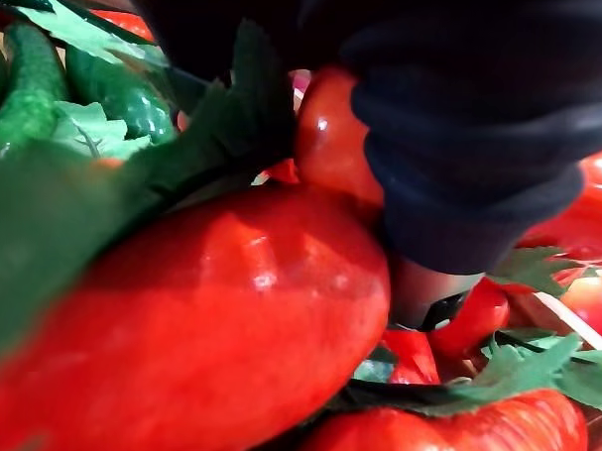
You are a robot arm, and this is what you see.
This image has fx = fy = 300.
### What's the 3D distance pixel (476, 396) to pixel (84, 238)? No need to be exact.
Around 4 in.

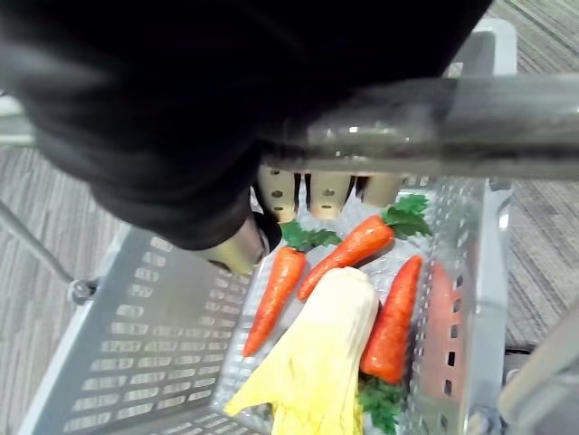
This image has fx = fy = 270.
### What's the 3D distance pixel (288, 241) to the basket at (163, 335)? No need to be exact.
Around 8 in.

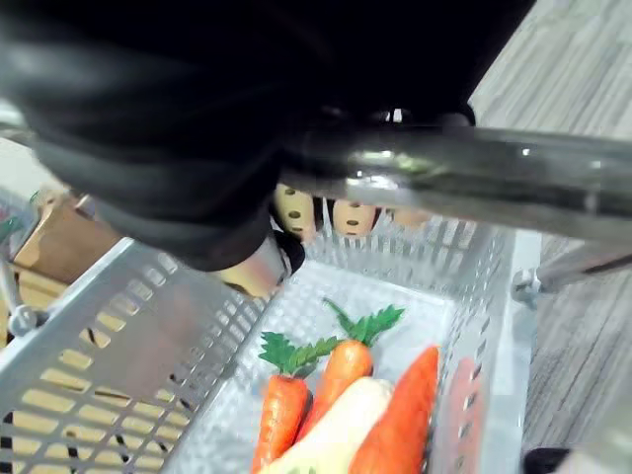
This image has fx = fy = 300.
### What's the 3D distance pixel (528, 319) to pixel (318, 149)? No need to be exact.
Around 4 in.

